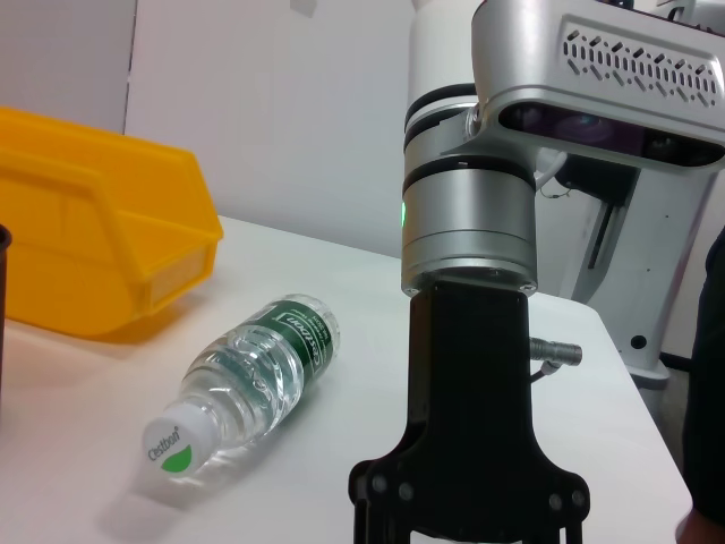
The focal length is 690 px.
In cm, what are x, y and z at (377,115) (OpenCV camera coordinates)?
(2.8, -19.0, 82.0)

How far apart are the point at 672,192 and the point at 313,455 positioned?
69.33 inches

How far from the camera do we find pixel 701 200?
189.2cm

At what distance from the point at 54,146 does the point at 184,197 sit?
11.4cm

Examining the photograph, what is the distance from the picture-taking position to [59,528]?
11.93 inches

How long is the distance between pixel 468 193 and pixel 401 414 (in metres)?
0.249

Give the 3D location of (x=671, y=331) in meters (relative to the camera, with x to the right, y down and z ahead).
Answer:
(1.085, 0.194, 2.387)

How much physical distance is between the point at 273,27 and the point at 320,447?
56.2 cm

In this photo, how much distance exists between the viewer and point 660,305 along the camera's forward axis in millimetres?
1985

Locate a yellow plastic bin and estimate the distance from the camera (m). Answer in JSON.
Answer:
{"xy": [103, 238], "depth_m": 0.435}

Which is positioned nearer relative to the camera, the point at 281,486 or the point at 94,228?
the point at 281,486

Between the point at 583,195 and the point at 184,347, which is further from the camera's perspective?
the point at 583,195

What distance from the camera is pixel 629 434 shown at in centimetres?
50.4

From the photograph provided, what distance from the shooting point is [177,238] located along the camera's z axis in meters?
0.556

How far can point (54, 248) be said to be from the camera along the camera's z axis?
0.447 meters

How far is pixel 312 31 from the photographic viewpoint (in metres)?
0.801

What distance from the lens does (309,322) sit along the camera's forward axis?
43.8 centimetres

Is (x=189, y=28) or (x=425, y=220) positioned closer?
(x=425, y=220)
